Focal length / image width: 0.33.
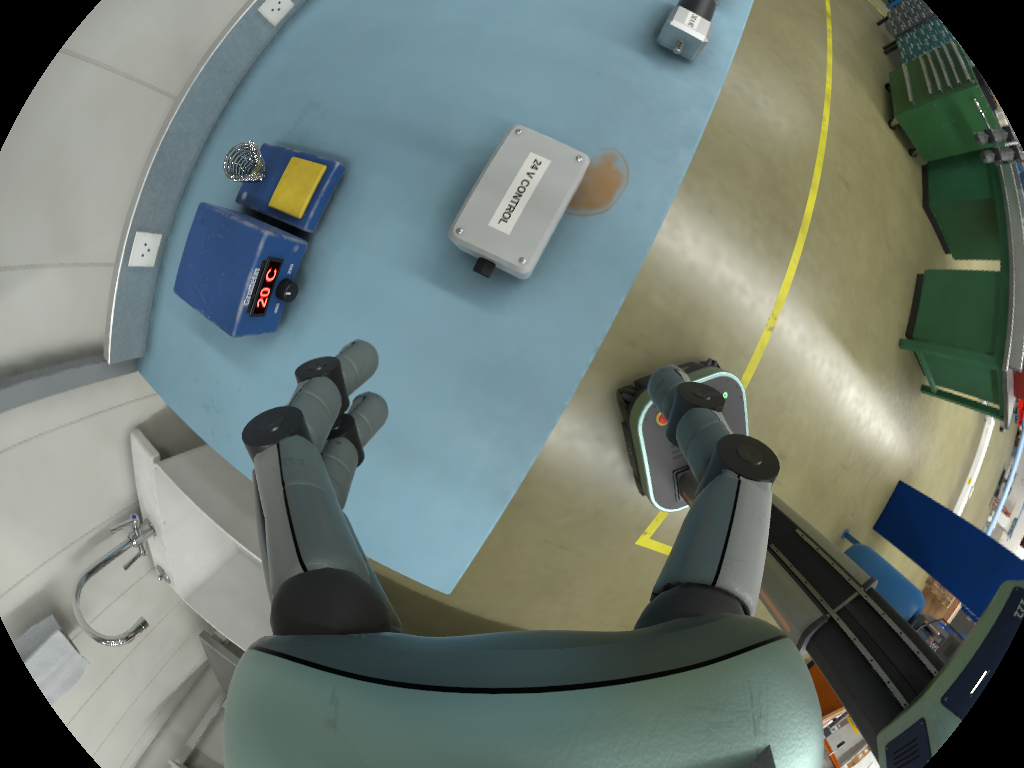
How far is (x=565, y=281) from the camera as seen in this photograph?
1.067ft

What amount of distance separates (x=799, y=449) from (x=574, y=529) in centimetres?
121.3

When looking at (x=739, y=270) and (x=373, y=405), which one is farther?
(x=739, y=270)

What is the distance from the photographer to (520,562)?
1.392 m

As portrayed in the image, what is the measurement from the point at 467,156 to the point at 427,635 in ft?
7.039

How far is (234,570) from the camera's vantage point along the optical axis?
730mm

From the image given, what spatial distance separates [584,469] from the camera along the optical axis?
1.287 metres

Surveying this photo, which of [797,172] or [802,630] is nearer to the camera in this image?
[802,630]

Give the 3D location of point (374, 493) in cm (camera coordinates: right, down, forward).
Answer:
(-17.0, 13.6, 38.2)

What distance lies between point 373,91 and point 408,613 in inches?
81.33

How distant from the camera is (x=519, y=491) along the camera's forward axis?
4.313 feet

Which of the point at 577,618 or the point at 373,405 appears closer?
the point at 373,405

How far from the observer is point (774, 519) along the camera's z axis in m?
0.616

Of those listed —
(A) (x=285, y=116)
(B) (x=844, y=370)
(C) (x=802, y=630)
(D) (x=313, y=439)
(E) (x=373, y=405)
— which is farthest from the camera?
(B) (x=844, y=370)

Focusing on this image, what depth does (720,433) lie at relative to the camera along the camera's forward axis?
8.4 centimetres

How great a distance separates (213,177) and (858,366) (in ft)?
8.152

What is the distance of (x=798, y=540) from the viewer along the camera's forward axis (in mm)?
516

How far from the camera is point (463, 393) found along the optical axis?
13.85 inches

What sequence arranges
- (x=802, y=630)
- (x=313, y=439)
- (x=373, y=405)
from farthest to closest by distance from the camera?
(x=802, y=630), (x=373, y=405), (x=313, y=439)

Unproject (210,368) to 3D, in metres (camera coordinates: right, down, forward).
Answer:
(-0.441, -0.023, 0.358)

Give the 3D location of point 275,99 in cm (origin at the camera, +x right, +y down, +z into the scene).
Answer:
(-33.8, -40.7, 27.5)

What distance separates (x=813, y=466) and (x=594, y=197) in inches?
75.13

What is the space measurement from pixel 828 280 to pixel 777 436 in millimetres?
814
